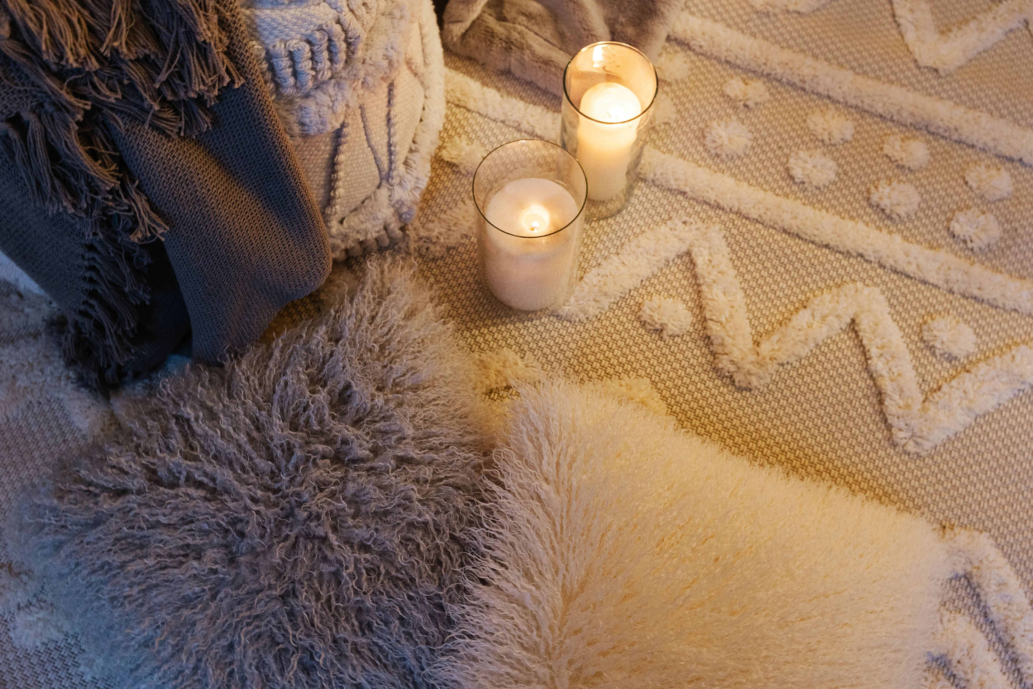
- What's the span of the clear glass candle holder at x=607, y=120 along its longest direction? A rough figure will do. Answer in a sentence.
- Lengthwise, the clear glass candle holder at x=607, y=120 comes in at around 169 millimeters.
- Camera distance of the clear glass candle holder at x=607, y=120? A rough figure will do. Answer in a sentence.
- The z-distance from the camera to the clear glass candle holder at x=607, y=120 is 893 millimeters.
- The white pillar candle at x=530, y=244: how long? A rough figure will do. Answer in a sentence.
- Measured end to end, the white pillar candle at x=530, y=244 is approximately 122 millimeters.
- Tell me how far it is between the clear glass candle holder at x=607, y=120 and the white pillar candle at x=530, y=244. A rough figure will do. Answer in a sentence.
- The clear glass candle holder at x=607, y=120 and the white pillar candle at x=530, y=244 sit about 166 millimeters from each other.
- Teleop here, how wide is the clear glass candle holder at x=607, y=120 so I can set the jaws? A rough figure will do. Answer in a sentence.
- The clear glass candle holder at x=607, y=120 measures 82 millimeters across.
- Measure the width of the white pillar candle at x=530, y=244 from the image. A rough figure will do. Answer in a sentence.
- The real width of the white pillar candle at x=530, y=244 is roughly 85 millimeters.
